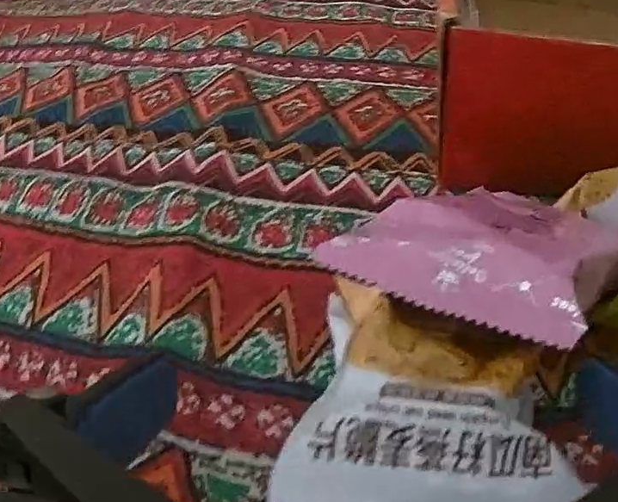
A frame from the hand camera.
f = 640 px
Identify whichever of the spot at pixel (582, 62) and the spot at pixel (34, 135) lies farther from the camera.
spot at pixel (34, 135)
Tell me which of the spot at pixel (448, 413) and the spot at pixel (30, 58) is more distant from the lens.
spot at pixel (30, 58)
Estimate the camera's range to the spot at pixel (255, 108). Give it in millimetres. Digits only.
300
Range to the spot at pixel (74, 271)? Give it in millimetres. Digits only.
224
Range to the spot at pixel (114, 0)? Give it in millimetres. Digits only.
424
